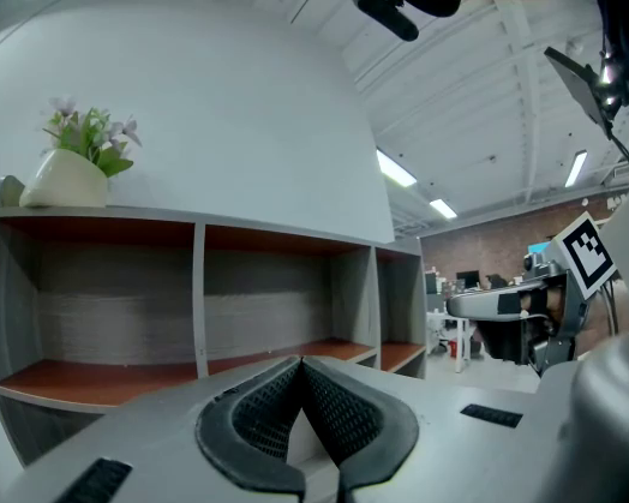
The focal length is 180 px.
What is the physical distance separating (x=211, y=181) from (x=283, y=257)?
0.220 metres

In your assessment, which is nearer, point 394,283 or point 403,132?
point 394,283

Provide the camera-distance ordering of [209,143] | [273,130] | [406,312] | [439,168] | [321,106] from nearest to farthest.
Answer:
1. [209,143]
2. [273,130]
3. [406,312]
4. [321,106]
5. [439,168]

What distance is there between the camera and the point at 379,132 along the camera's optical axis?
1.936 metres

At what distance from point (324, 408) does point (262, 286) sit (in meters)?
0.291

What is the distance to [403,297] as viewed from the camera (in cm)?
53.6

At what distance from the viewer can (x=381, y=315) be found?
21.49 inches

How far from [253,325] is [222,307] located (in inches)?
2.75

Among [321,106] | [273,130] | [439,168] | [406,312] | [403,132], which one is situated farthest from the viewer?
[439,168]

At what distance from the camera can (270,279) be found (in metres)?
0.355

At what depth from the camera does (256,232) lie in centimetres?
23.1

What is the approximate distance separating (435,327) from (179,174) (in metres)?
3.455

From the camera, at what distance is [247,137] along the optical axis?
1.298ft

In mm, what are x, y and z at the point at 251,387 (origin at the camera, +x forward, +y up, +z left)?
(62, -59, 26)

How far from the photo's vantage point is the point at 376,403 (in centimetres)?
5.0

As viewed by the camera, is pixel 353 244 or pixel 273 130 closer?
pixel 353 244

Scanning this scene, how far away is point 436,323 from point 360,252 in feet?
10.144

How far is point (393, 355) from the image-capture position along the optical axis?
0.411m

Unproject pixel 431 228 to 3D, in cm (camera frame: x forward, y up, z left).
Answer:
(462.4, 67.0, -322.7)

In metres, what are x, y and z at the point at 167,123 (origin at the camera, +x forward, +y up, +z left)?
(0.282, 0.296, 0.312)

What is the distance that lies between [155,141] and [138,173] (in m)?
0.086

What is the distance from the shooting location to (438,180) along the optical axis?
287.2cm

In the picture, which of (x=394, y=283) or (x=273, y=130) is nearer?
(x=273, y=130)
